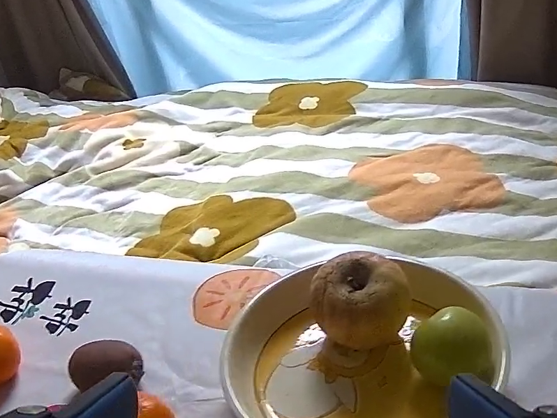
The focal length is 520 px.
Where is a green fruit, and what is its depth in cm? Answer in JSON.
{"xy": [450, 345], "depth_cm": 32.5}
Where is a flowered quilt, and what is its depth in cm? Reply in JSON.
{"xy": [500, 185], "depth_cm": 89.7}
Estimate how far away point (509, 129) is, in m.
1.051
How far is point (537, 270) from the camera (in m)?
0.688
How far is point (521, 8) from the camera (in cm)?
122.9
